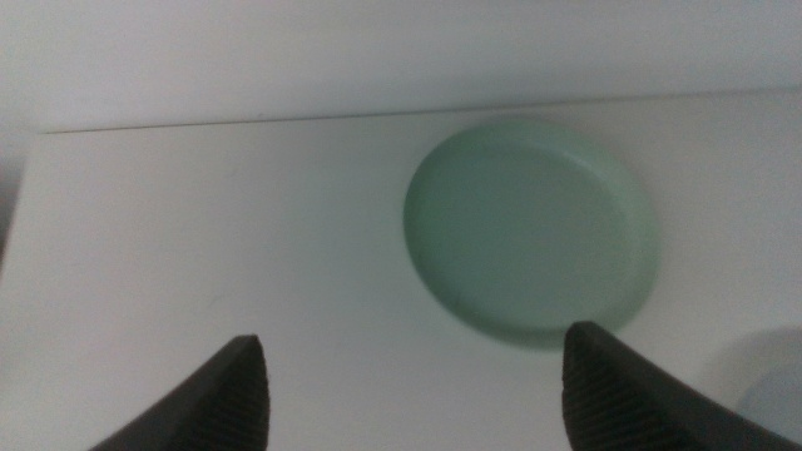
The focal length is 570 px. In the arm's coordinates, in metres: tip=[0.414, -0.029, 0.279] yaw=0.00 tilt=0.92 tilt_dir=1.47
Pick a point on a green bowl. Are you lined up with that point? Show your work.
Green bowl: at (533, 226)
Spot straight below the gripper: below the image
Offset right in the image ≈ 0.129 m
Offset up in the image ≈ 0.191 m
Image right, in the arm's axes = (cos(yaw), sin(yaw)) = (cos(0.00), sin(0.00)) = (1.000, 0.000)
Image up, in the arm's axes = (-sin(yaw), cos(yaw)) = (0.000, 1.000)
Move = offset right × image right + offset up × image up = 0.129 × (1.000, 0.000) + 0.191 × (0.000, 1.000) = (0.129, 0.191) m
Target = tip + move = (0.414, -0.029) + (0.129, 0.191) = (0.543, 0.162) m
Length of the move = √(0.129² + 0.191²) = 0.230 m
Lined up (within 0.02 m)? 0.230 ≥ 0.02, so no
